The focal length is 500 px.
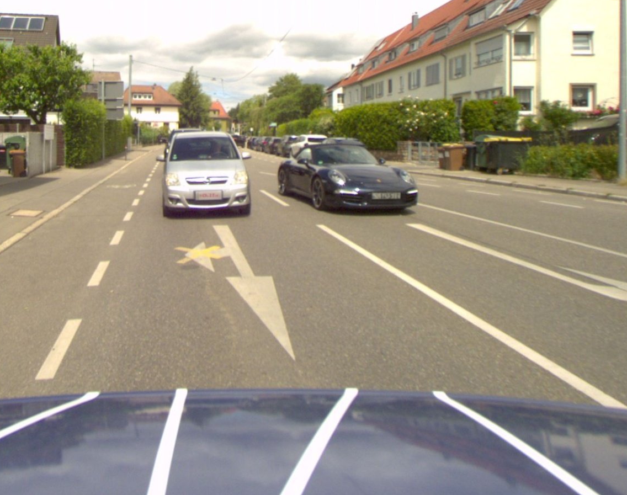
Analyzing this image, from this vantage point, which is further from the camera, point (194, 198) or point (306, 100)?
point (306, 100)

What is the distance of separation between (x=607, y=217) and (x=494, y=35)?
21674 mm

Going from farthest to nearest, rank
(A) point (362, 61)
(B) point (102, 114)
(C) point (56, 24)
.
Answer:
(A) point (362, 61) > (C) point (56, 24) > (B) point (102, 114)

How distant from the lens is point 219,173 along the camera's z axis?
30.4 feet

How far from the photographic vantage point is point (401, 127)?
2785cm

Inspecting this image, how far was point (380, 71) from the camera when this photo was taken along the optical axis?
50.7 metres

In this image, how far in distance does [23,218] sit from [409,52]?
4296 centimetres

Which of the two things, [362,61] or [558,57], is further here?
[362,61]

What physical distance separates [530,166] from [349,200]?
1173 cm

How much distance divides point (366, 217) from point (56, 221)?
6.06 metres

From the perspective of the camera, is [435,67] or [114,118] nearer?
[114,118]

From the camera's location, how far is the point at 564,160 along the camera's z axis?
1809cm

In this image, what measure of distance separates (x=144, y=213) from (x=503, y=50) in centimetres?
2591

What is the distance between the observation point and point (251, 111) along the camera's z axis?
74495 millimetres

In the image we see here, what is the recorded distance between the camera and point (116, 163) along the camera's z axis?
25.1 meters

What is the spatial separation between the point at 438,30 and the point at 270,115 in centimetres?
2871

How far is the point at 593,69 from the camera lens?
29487 millimetres

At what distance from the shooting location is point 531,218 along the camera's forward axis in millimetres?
11188

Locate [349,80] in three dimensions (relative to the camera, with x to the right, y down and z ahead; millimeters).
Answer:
(4043, -20320, 61786)

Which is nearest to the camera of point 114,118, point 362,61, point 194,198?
point 194,198

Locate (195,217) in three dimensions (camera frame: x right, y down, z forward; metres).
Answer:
(-2.32, -0.54, 9.63)

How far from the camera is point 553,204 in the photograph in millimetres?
13569

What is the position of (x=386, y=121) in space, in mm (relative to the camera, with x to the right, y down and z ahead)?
(3782, -7033, 28965)
